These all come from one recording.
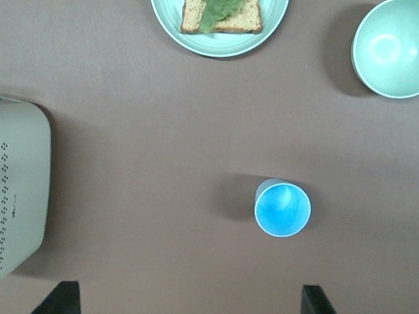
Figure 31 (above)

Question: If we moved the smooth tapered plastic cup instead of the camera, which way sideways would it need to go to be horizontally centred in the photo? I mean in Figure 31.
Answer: left

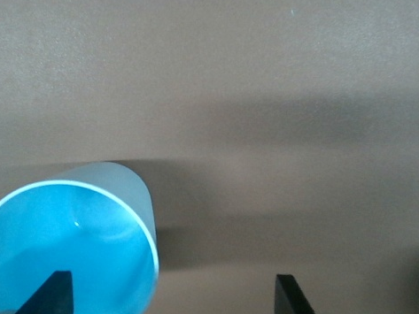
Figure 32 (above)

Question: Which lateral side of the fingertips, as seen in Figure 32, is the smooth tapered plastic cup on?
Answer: left

